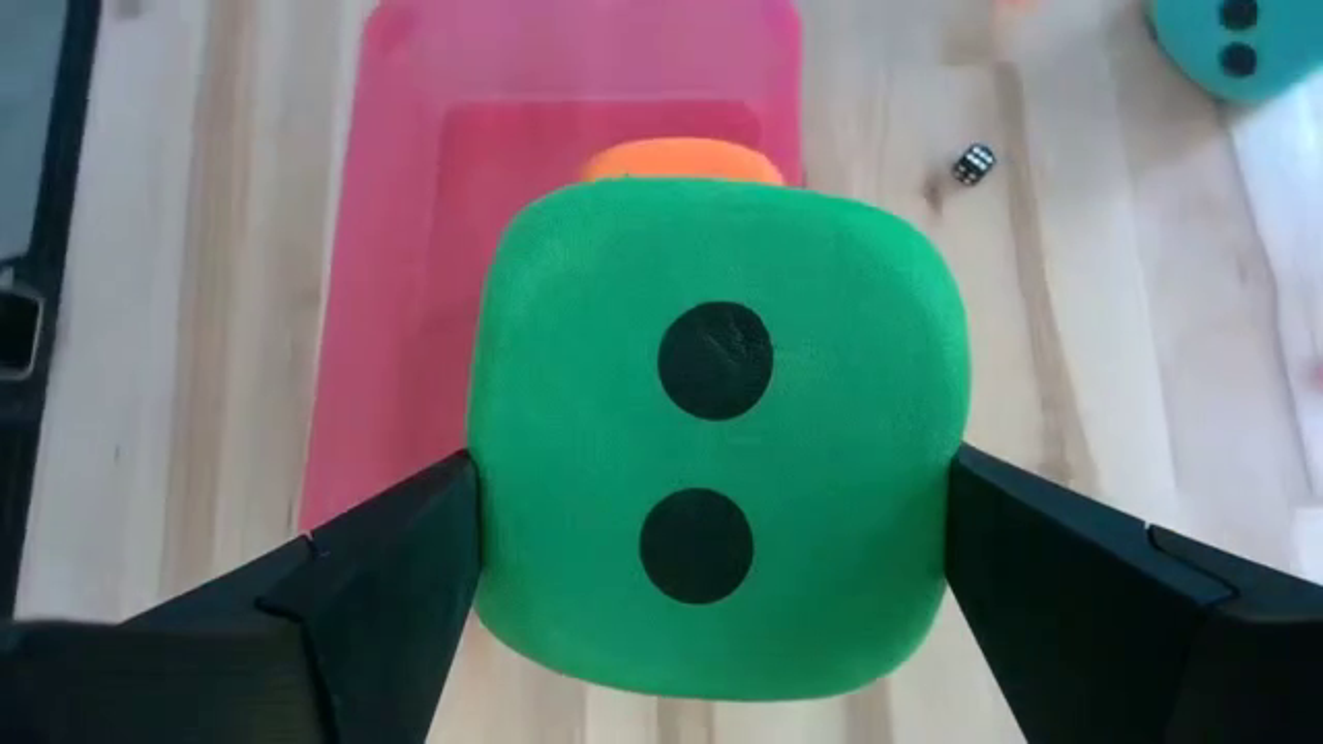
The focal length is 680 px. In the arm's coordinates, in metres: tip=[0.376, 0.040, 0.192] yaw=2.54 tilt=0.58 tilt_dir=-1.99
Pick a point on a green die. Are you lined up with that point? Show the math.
Green die: at (718, 406)
Going straight down, the gripper lands at: (722, 483)
Offset right in the image ≈ 0.000 m
Offset up in the image ≈ 0.011 m
Image right, in the arm's axes = (cos(yaw), sin(yaw)) = (cos(2.54), sin(2.54)) = (-0.824, 0.566)
Image up, in the arm's axes = (-sin(yaw), cos(yaw)) = (-0.566, -0.824)
Move = offset right · image right + offset up · image up = 0.000 · (-0.824, 0.566) + 0.011 · (-0.566, -0.824) = (-0.006, -0.009) m
New position = tip + move = (0.376, 0.040) + (-0.006, -0.009) = (0.370, 0.031) m
Distance to move = √((-0.006)² + (-0.009)²) = 0.011 m
Lined up (within 0.02 m)? 0.011 < 0.02, so yes
